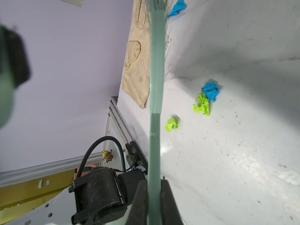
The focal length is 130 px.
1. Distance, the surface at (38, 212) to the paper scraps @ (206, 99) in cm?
31.0
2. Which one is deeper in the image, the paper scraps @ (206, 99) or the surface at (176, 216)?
paper scraps @ (206, 99)
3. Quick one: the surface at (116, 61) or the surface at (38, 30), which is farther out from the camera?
surface at (116, 61)
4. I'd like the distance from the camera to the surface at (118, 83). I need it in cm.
51.5
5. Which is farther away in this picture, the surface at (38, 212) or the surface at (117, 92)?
surface at (117, 92)
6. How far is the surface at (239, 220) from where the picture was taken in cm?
15.9
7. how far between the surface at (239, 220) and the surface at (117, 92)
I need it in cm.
48.5
